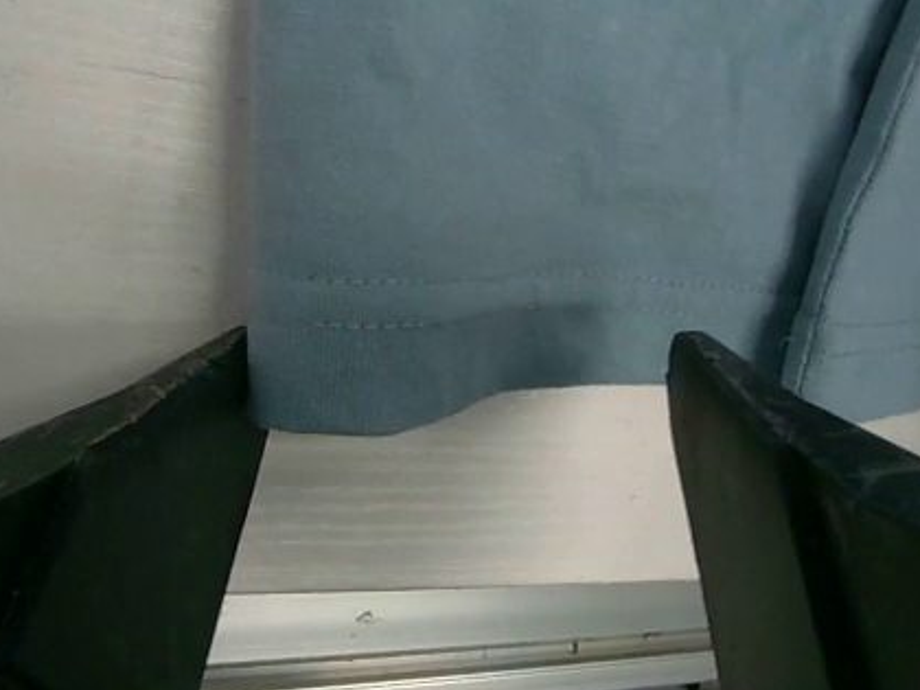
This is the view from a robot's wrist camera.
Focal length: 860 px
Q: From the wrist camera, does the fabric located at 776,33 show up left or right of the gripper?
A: right
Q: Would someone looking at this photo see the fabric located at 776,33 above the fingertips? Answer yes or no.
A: yes
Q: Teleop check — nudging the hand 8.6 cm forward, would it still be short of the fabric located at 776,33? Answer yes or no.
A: no
